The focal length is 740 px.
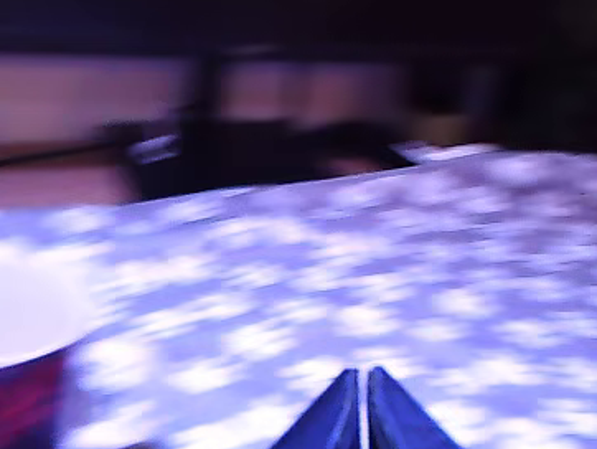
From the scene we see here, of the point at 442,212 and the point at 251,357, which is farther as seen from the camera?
the point at 442,212

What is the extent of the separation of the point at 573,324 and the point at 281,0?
12.56 inches

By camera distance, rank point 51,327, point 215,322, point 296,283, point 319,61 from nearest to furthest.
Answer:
point 51,327, point 215,322, point 296,283, point 319,61

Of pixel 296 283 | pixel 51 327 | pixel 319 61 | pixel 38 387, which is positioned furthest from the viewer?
pixel 319 61

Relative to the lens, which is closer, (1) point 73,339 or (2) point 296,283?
(1) point 73,339

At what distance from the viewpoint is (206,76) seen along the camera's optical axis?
674mm

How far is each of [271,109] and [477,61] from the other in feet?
0.703

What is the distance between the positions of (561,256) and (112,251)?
1.087ft

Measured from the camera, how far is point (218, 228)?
51.1 cm

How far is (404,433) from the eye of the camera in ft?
0.329

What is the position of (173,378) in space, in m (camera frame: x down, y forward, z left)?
(0.079, 0.386, 0.064)

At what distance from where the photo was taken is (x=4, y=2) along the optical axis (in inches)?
19.92

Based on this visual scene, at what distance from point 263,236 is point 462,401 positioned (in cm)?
18.8

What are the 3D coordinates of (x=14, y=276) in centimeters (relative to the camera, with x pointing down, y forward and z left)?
(2.3, 33.2, 12.4)

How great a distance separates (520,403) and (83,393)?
8.95 inches

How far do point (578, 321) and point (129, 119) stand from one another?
43.9 centimetres

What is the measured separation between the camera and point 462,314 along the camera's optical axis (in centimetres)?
47.4

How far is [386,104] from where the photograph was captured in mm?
816

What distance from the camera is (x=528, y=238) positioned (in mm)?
585

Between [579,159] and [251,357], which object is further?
[579,159]

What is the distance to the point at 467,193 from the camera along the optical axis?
2.096 ft

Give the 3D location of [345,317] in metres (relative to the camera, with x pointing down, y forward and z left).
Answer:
(0.057, 0.455, -0.029)

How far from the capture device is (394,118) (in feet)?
2.600
